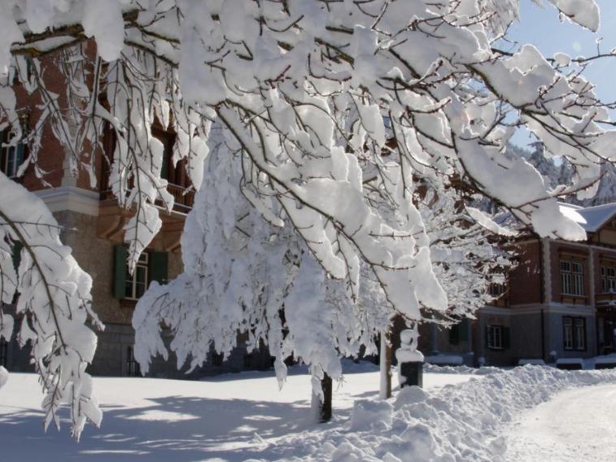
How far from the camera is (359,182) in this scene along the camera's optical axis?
3.30m

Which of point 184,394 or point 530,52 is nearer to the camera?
point 530,52

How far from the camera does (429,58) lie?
8.89ft

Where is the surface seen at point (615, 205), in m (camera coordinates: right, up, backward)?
(18.91, 1.57, -43.82)

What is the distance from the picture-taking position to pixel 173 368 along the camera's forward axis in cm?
2037

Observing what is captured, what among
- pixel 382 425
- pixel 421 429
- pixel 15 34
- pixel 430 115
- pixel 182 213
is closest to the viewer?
pixel 15 34

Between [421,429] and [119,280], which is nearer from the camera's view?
[421,429]

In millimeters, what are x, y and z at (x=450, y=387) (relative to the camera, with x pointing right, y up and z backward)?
(3444, -3809, -16980)

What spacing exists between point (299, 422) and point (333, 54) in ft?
27.4

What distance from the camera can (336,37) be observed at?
280cm

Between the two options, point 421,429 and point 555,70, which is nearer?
point 555,70

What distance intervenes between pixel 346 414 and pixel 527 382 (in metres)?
11.0

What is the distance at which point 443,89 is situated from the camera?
9.40 feet

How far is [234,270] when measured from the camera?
10618mm

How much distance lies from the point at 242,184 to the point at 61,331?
1290mm

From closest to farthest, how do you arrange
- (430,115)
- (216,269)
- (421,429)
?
(430,115) < (421,429) < (216,269)

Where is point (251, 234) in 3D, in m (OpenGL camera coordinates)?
(-0.90, -0.06, -10.96)

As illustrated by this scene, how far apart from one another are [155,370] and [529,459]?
1302cm

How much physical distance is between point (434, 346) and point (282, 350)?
26031mm

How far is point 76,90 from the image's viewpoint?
457 centimetres

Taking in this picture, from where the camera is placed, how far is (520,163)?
2.79 m

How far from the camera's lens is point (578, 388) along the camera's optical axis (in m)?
23.1

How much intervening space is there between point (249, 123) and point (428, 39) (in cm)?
98
